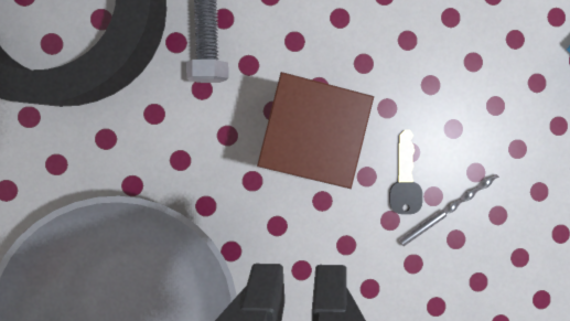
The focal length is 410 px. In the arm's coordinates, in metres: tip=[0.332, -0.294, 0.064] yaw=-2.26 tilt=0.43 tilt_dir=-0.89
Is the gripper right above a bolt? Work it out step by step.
Bolt: pixel (206, 41)
Where the gripper would land: (301, 204)
Gap right in the image ≈ -0.049 m
Gap up in the image ≈ 0.086 m
Image right, in the arm's axes = (cos(yaw), sin(yaw)) = (cos(-2.26), sin(-2.26)) = (-0.636, -0.772)
Image up, in the arm's axes = (-sin(yaw), cos(yaw)) = (0.772, -0.636)
Move = gap right × image right + gap up × image up = -0.049 × (-0.636, -0.772) + 0.086 × (0.772, -0.636) = (0.098, -0.017) m
New position = tip + move = (0.332, -0.294) + (0.098, -0.017) = (0.430, -0.311) m
Length of the move = √(0.098² + (-0.017)²) = 0.099 m
Lined up (within 0.02 m)? 0.099 ≥ 0.02, so no
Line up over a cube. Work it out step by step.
Cube: pixel (315, 130)
Where the gripper would land: (301, 204)
Gap right in the image ≈ 0.006 m
Gap up in the image ≈ 0.041 m
Image right, in the arm's axes = (cos(yaw), sin(yaw)) = (cos(-2.26), sin(-2.26)) = (-0.636, -0.772)
Image up, in the arm's axes = (-sin(yaw), cos(yaw)) = (0.772, -0.636)
Move = gap right × image right + gap up × image up = 0.006 × (-0.636, -0.772) + 0.041 × (0.772, -0.636) = (0.028, -0.031) m
New position = tip + move = (0.332, -0.294) + (0.028, -0.031) = (0.360, -0.325) m
Length of the move = √(0.028² + (-0.031)²) = 0.042 m
Lined up before the move (within 0.02 m)? 0.042 ≥ 0.02, so no
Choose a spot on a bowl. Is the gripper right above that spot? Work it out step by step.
Bowl: pixel (103, 301)
Where the gripper would land: (301, 204)
Gap right in the image ≈ -0.104 m
Gap up in the image ≈ -0.051 m
Image right, in the arm's axes = (cos(yaw), sin(yaw)) = (cos(-2.26), sin(-2.26)) = (-0.636, -0.772)
Image up, in the arm's axes = (-sin(yaw), cos(yaw)) = (0.772, -0.636)
Move = gap right × image right + gap up × image up = -0.104 × (-0.636, -0.772) + (-0.051) × (0.772, -0.636) = (0.027, 0.113) m
New position = tip + move = (0.332, -0.294) + (0.027, 0.113) = (0.359, -0.181) m
Length of the move = √(0.027² + 0.113²) = 0.116 m
Lined up (within 0.02 m)? 0.116 ≥ 0.02, so no
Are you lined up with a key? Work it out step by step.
Key: pixel (405, 182)
Where the gripper would land: (301, 204)
Gap right in the image ≈ 0.058 m
Gap up in the image ≈ 0.013 m
Image right, in the arm's axes = (cos(yaw), sin(yaw)) = (cos(-2.26), sin(-2.26)) = (-0.636, -0.772)
Image up, in the arm's axes = (-sin(yaw), cos(yaw)) = (0.772, -0.636)
Move = gap right × image right + gap up × image up = 0.058 × (-0.636, -0.772) + 0.013 × (0.772, -0.636) = (-0.027, -0.053) m
New position = tip + move = (0.332, -0.294) + (-0.027, -0.053) = (0.305, -0.347) m
Length of the move = √((-0.027)² + (-0.053)²) = 0.059 m
Lined up (within 0.02 m)? 0.059 ≥ 0.02, so no
